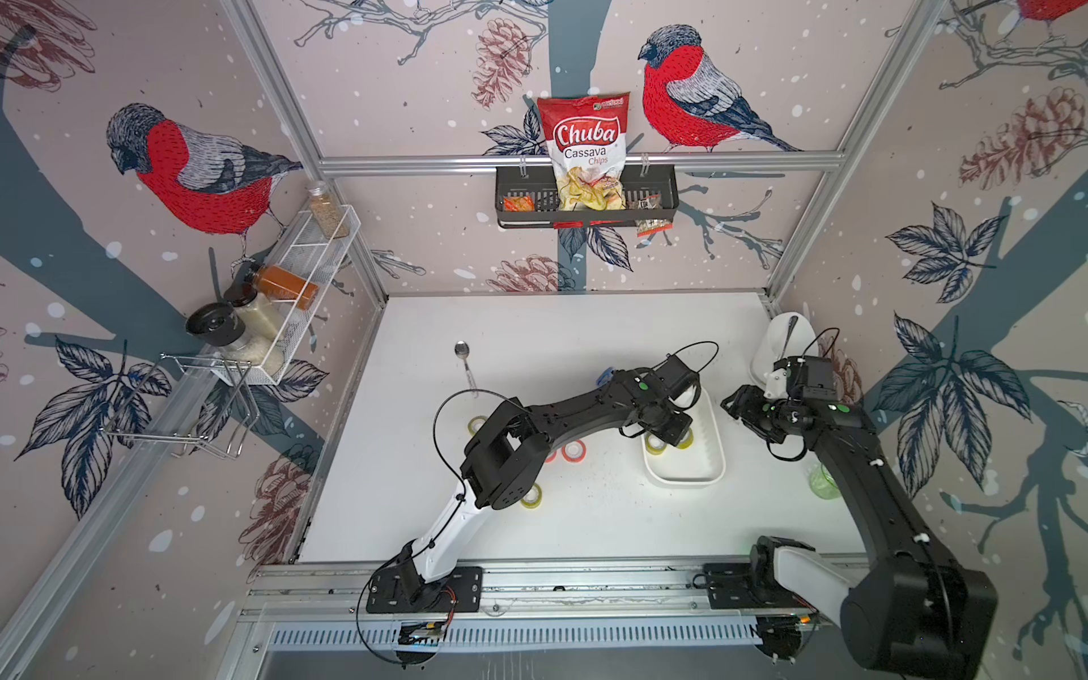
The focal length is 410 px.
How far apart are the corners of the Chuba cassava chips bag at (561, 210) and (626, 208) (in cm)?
14.1
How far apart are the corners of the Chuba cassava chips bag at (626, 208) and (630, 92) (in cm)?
22.1
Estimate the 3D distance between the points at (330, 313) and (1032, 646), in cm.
141.4
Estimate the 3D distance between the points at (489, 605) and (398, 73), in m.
1.020
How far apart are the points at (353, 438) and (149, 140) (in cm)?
65.5
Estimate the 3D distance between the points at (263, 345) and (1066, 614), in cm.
121.8
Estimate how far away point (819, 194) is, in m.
1.011
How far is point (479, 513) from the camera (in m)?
0.555
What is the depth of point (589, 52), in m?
0.813
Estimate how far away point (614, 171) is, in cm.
87.8
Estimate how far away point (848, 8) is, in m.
0.747
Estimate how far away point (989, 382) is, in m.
0.653
